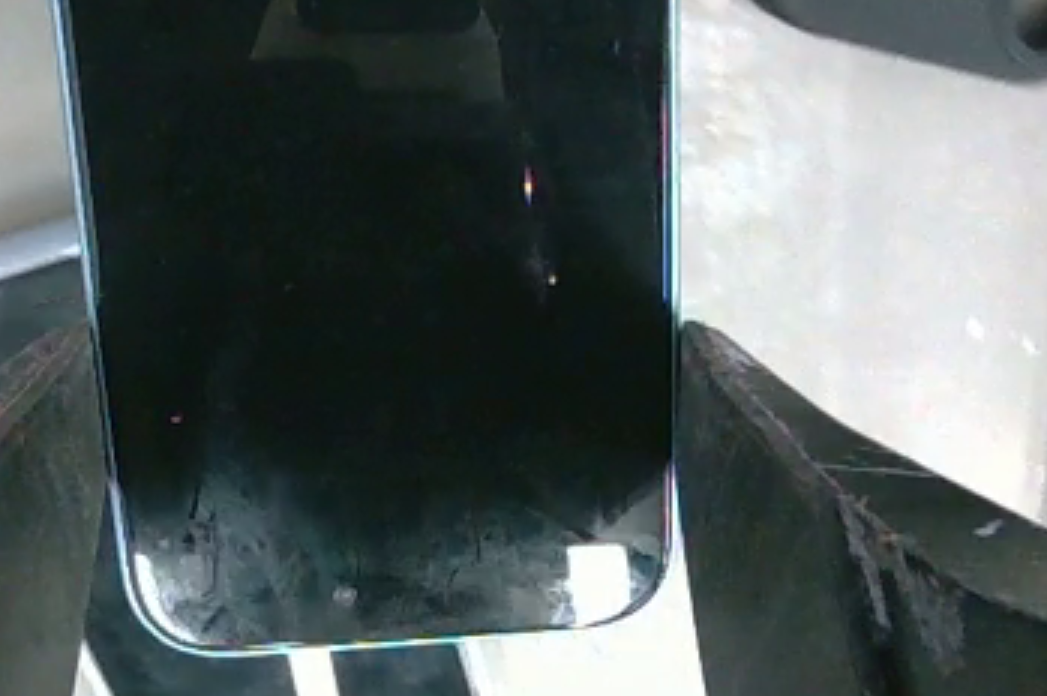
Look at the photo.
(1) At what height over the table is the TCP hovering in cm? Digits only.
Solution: 6.5
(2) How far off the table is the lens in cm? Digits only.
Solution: 19.3
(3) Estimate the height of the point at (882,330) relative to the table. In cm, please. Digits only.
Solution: 0.0
